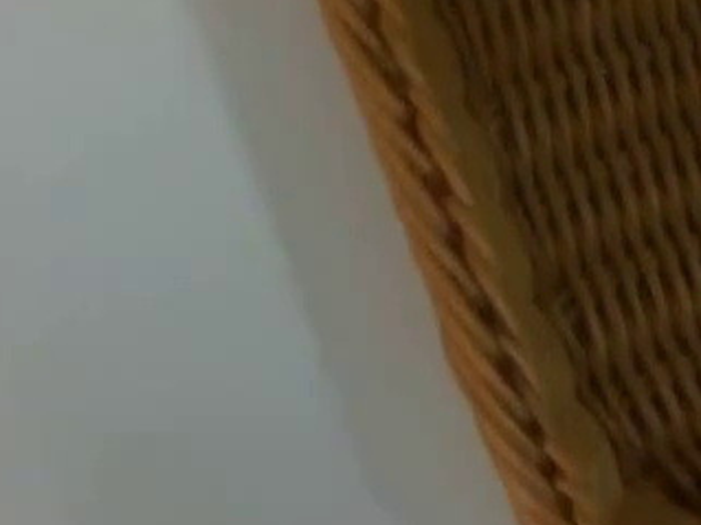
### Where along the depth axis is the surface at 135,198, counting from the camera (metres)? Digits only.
0.313

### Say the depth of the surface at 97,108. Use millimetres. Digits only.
319

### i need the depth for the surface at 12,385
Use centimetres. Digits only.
30.1

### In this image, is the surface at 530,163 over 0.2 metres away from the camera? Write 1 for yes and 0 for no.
1

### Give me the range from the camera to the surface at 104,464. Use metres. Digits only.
0.297

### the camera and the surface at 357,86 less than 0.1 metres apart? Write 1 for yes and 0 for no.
0

